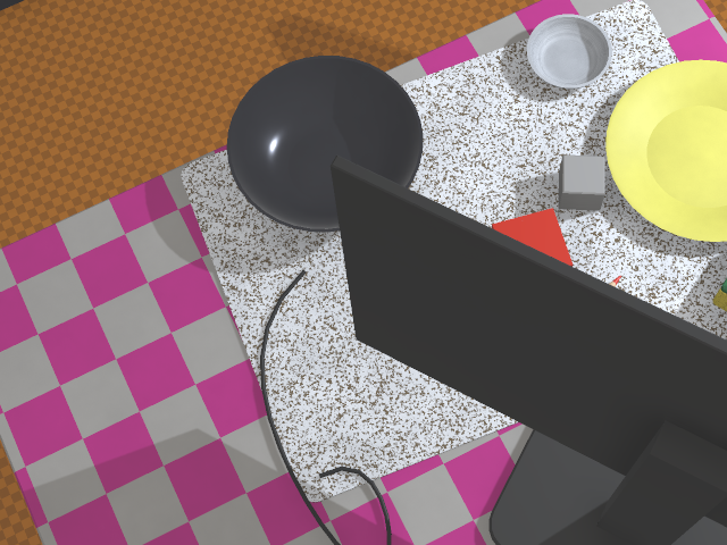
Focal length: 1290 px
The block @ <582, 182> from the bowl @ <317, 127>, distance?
257 millimeters
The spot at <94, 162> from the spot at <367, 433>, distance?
1034 millimeters
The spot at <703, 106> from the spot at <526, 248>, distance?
569 millimeters
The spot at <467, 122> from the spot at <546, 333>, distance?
459 millimeters
